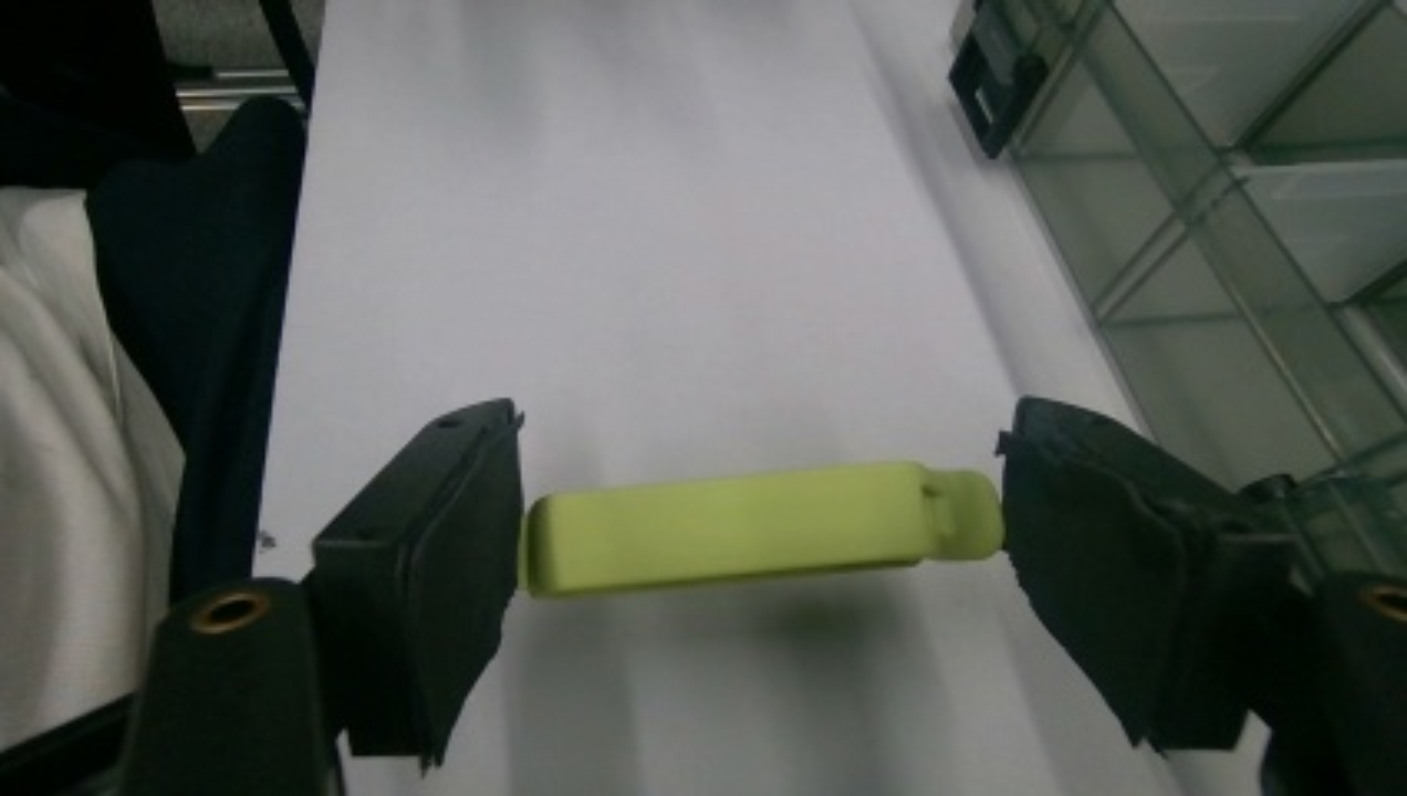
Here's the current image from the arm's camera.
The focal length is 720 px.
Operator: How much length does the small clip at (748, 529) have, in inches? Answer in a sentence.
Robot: End to end, the small clip at (748, 529) spans about 2.2 in.
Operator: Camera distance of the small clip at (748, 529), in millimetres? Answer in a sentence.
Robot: The small clip at (748, 529) lies at roughly 81 mm from the camera.
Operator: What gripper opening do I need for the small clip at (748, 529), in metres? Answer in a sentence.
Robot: The width of the small clip at (748, 529) is 0.011 m.
